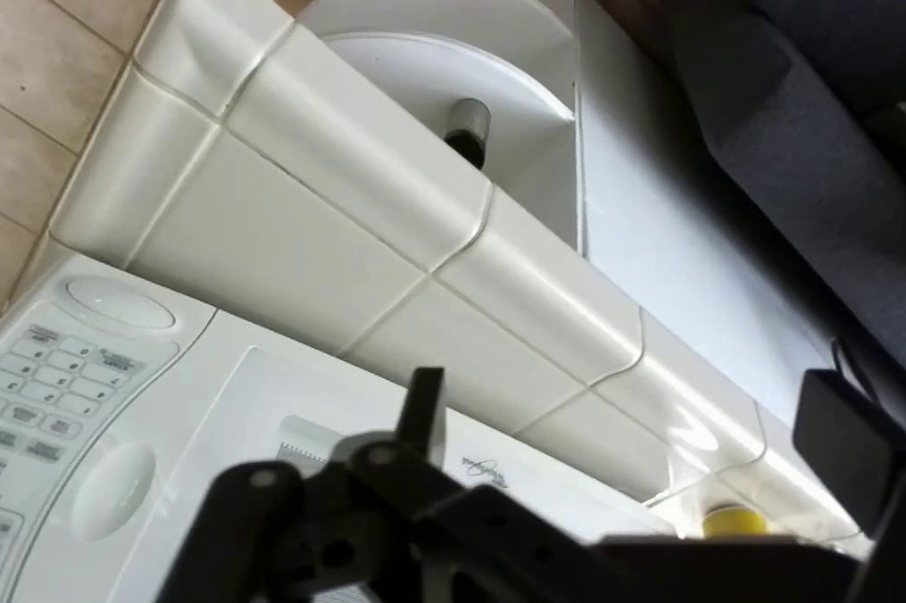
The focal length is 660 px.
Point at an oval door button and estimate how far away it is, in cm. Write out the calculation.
Pixel: (113, 491)
Opposite edges: (91, 472), (135, 510)
Size in pixels = √((135 − 91)² + (510 − 472)²) = 58 px
Physical size ≈ 3.0 cm
Distance from the camera = focal length × physical size / size in pixels = 660 × 3.0 / 58 = 34.1 cm
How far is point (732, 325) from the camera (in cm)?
70.0
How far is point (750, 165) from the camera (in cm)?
69.9
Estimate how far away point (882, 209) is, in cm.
72.5
